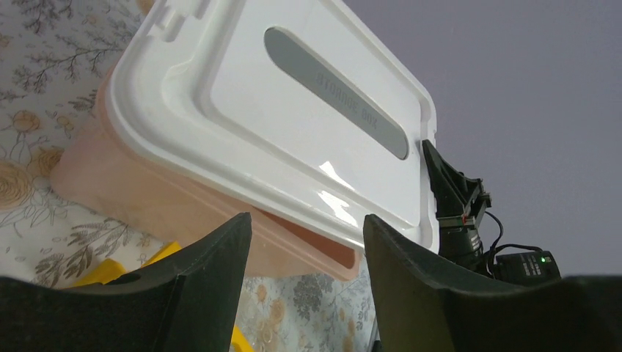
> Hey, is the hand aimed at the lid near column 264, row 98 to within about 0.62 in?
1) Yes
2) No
2
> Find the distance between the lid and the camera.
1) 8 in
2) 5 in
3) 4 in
1
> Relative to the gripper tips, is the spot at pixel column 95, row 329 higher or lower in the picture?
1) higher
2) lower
2
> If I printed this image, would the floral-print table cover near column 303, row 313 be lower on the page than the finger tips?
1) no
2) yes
2
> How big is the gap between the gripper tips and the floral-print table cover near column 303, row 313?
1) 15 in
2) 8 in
1
